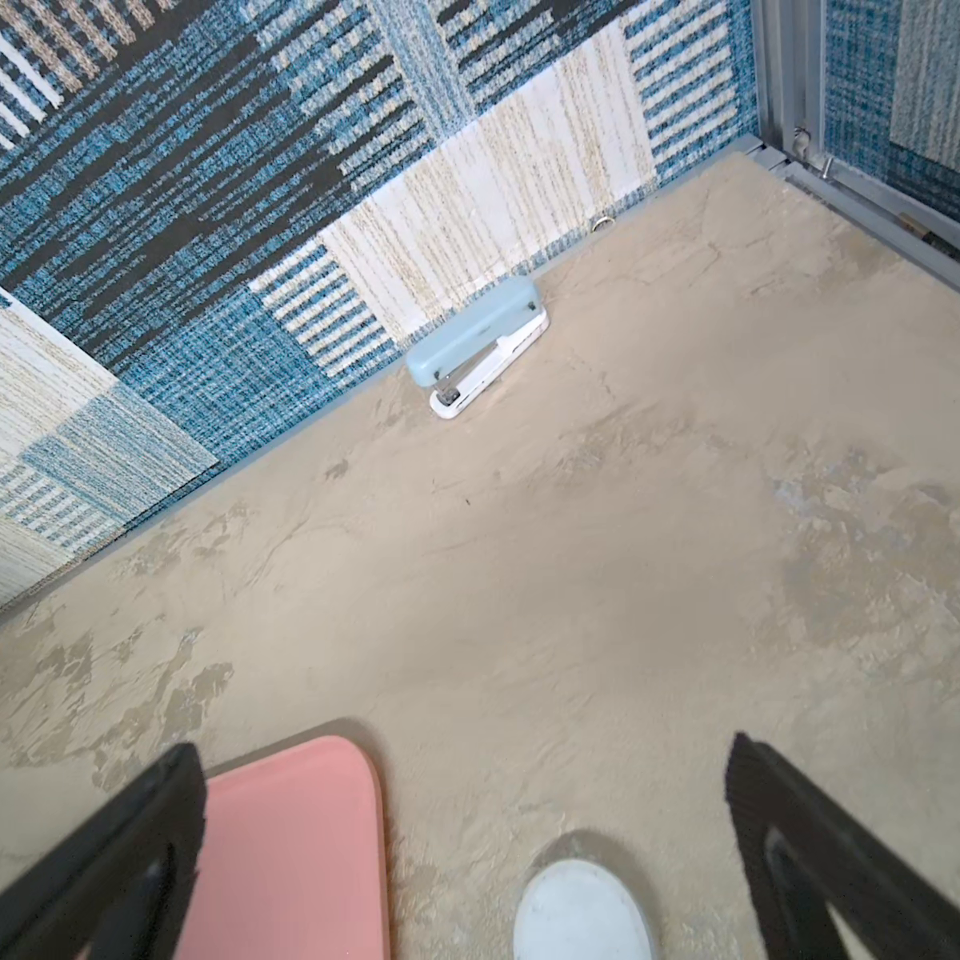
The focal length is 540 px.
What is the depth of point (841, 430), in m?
0.27
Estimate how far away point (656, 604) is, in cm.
26.4
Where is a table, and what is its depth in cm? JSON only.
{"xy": [626, 539], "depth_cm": 28.9}
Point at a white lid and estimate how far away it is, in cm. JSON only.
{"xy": [584, 911], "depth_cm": 20.9}
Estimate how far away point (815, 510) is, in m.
0.25
